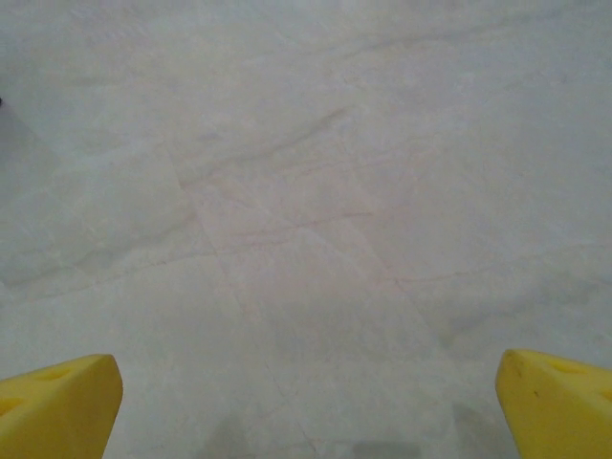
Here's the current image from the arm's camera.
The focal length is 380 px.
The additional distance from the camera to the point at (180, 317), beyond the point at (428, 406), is 3.0 centimeters.
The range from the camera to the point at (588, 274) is 13.2 centimeters.
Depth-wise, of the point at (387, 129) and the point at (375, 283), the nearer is the point at (375, 283).
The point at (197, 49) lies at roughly 25.6 centimeters from the camera.
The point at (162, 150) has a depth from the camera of 20.3 centimeters.
